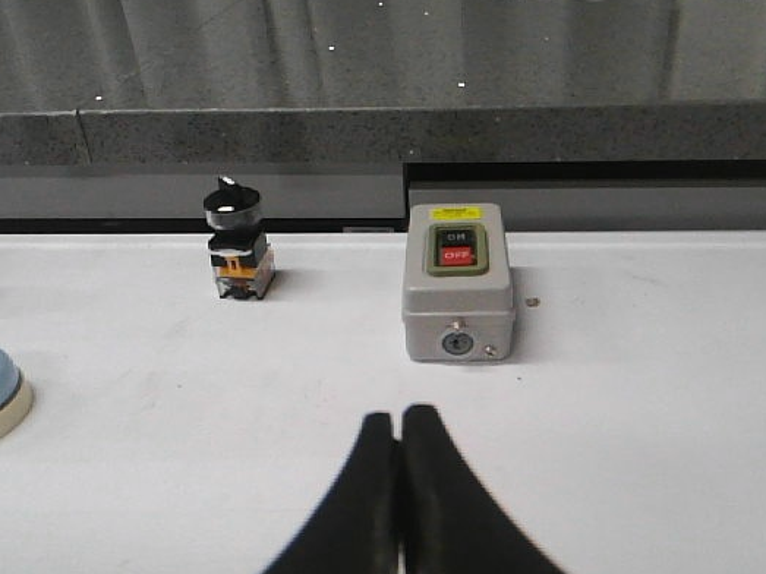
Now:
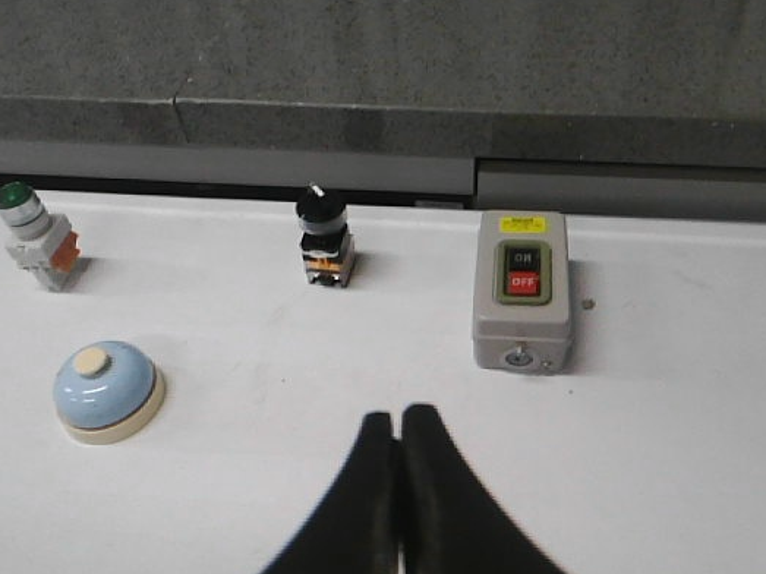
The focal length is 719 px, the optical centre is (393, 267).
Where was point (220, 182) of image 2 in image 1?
[128, 216]
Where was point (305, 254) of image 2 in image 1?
[213, 255]
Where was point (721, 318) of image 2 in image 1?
[677, 308]
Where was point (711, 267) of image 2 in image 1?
[659, 267]
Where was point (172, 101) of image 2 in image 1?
[75, 113]
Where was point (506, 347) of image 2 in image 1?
[441, 328]
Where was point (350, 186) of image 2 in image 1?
[272, 215]
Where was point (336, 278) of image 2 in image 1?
[250, 290]
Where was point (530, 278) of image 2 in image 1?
[465, 252]
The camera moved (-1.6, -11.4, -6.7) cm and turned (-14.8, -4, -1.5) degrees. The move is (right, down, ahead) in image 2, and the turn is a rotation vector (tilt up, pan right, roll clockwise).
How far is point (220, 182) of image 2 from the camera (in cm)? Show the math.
In image 1: (128, 216)
Lens distortion: small
Without the rotation = (128, 216) rotated by (14.8, 4, 1.5) degrees = (175, 18)
Parallax in y = 18 − 182 = -164 px
Pixels from centre = 18 − 267 = -249 px
Depth = (focal length × move down − pixels from centre × move ahead) / parallax = (719 × (-11.4) − (-249) × (-6.7)) / (-164) = (-8196.6 − 1668.3) / (-164) = -9864.9 / (-164) = 60.2 cm
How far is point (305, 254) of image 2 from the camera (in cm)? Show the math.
In image 1: (213, 255)
Lens distortion: small
Without the rotation = (213, 255) rotated by (14.8, 4, 1.5) degrees = (263, 61)
Parallax in y = 61 − 254 = -193 px
Pixels from centre = 61 − 267 = -206 px
Depth = (focal length × move down − pixels from centre × move ahead) / parallax = (719 × (-11.4) − (-206) × (-6.7)) / (-193) = (-8196.6 − 1380.2) / (-193) = -9576.8 / (-193) = 49.6 cm
